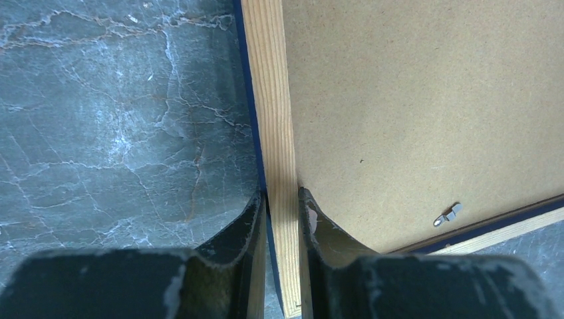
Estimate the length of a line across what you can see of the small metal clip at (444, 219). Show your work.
Physical span ≈ 2.4 cm
Endpoints: (435, 227), (461, 205)
Apparent span = √((461 - 435)² + (227 - 205)²) = 34 px
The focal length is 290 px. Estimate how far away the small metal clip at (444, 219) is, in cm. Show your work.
Depth = focal length · physical span / apparent span = 290 · 2.4 / 34 = 20.5 cm
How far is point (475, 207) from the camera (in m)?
0.204
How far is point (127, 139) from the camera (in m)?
0.124
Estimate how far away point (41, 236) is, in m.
0.130
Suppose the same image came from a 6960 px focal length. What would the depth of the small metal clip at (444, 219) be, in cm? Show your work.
Depth = focal length · physical span / apparent span = 6960 · 2.4 / 34 = 491.3 cm
